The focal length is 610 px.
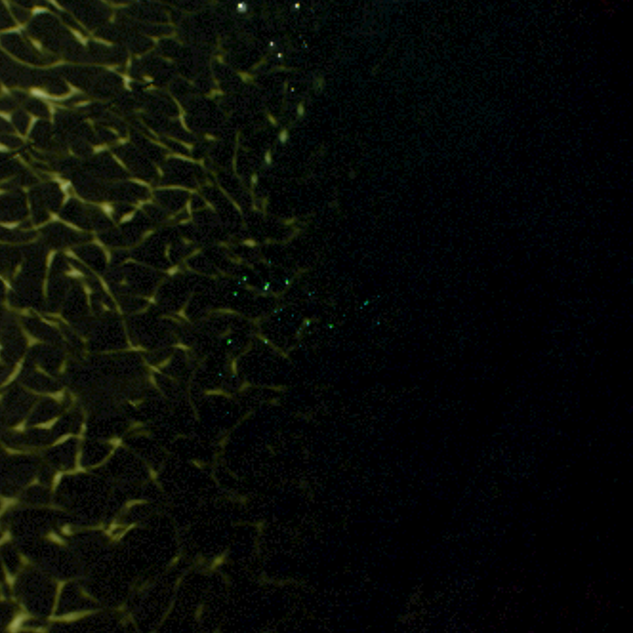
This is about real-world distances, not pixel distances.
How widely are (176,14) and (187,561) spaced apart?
29.2ft

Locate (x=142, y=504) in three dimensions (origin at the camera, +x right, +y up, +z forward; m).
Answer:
(-2.11, -2.25, 6.91)

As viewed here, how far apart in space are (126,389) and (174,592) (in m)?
2.53

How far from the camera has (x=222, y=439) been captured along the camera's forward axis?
7824 millimetres

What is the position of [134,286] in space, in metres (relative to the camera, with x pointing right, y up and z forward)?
(-2.54, 0.36, 8.39)

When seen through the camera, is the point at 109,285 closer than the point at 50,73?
Yes

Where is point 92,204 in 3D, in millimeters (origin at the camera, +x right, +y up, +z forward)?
(-3158, 1496, 8630)

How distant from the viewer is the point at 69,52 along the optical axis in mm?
9230

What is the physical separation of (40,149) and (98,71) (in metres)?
1.73

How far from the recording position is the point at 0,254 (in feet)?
24.3

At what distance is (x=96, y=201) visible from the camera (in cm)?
869

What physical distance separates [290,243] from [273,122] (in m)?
2.20

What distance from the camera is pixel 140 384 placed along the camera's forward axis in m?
7.55

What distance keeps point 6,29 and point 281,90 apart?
4.43 m

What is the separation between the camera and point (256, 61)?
11.3 m

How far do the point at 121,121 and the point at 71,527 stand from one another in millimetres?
5995

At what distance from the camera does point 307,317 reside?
31.9 ft

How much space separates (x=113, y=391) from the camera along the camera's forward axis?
7312mm

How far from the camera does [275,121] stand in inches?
435
